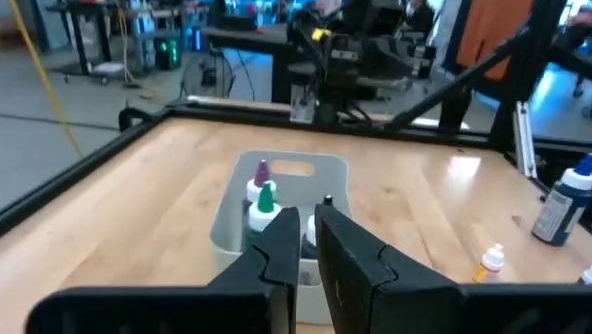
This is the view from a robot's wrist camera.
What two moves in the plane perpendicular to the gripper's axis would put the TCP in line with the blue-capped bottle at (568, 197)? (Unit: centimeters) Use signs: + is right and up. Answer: (33.6, -11.8)
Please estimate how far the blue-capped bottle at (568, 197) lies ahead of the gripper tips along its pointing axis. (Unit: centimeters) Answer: 24.5
